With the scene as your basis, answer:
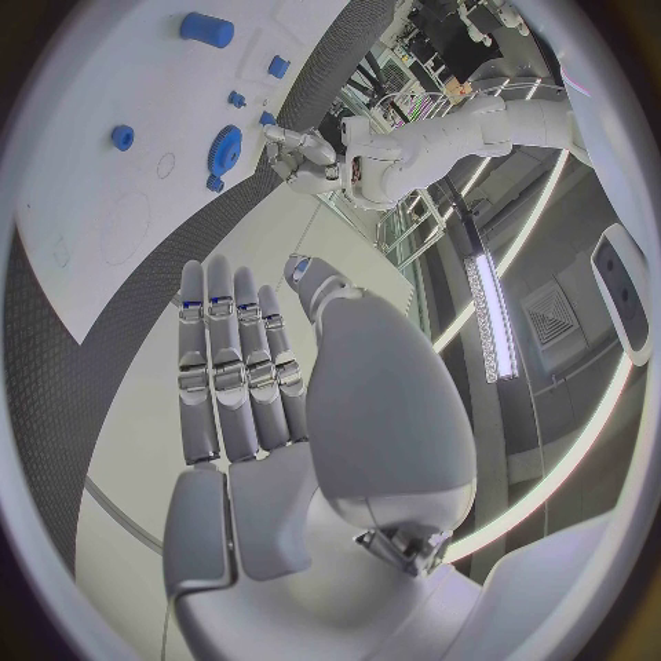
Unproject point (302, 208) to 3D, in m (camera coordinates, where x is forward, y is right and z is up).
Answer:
(1.226, -0.159, 0.697)

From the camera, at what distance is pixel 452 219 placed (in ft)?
8.754

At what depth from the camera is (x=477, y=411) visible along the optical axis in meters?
1.559

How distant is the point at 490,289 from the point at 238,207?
80.6cm

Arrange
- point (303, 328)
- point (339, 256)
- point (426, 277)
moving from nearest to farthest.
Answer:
point (303, 328) → point (339, 256) → point (426, 277)

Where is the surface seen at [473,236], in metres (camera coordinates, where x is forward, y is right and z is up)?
(0.549, 0.572, 0.290)

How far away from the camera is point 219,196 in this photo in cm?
27.7

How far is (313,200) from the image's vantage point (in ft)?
4.025

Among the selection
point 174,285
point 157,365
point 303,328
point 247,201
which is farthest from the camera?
point 303,328

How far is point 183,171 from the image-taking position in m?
0.149

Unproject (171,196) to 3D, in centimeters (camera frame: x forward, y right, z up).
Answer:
(15.4, -18.0, 12.6)

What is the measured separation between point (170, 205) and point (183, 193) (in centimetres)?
2.4

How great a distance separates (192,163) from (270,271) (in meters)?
1.061

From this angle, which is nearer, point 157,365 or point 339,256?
point 157,365

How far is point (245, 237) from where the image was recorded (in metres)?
1.050

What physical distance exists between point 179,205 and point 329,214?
3.925 ft

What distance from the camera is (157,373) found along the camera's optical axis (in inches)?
26.04

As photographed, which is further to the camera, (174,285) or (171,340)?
(171,340)

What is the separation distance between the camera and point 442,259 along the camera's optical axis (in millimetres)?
2690

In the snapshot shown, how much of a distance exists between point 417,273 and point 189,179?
10.597 feet

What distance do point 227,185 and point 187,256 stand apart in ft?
0.430

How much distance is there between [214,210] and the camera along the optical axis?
289mm

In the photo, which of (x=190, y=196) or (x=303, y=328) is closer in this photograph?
(x=190, y=196)
